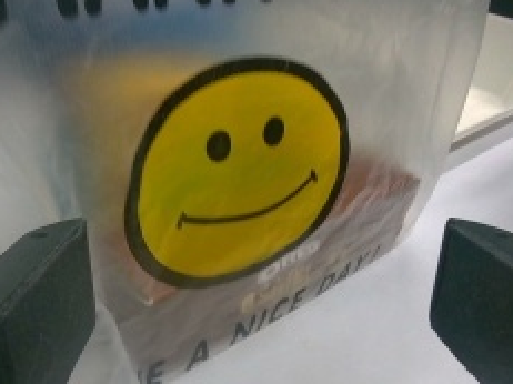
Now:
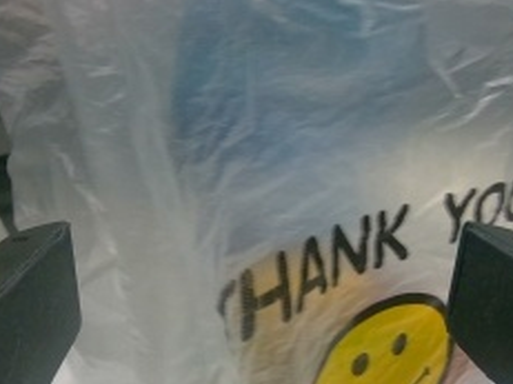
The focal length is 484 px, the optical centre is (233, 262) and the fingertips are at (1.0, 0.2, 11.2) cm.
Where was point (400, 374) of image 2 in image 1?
[277, 172]
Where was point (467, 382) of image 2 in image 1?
[368, 207]
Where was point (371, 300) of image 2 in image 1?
[227, 53]
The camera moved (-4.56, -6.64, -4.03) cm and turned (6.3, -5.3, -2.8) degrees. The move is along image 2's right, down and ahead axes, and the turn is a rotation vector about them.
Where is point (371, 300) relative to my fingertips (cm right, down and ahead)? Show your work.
Same point in image 1: (227, 53)
Lens distortion: small
Corrected for the turn = (227, 53) rotated by (-6.3, 5.3, 2.8) degrees = (280, 114)
Parallax in y = 114 - 300 = -186 px
Pixels from centre = 114 - 262 = -148 px
Depth = (focal length * move down - pixels from centre * move ahead) / parallax = (484 * (-6.64) - (-148) * (-4.03)) / (-186) = (-3213.76 - 596.44) / (-186) = -3810.2 / (-186) = 20.5 cm
Right of the camera = (x - centre x) * depth / focal length = (371 - 233) * 20.5 / 484 = 5.8 cm
Down from the camera = (y - centre y) * depth / focal length = (300 - 262) * 20.5 / 484 = 1.6 cm
From the fingertips = (right, down, depth) - fingertips = (5.8, 1.6, 20.5) - (1.0, 0.2, 11.2) = (4.8, 1.4, 9.3) cm
Would the fingertips close on that exact spot? no
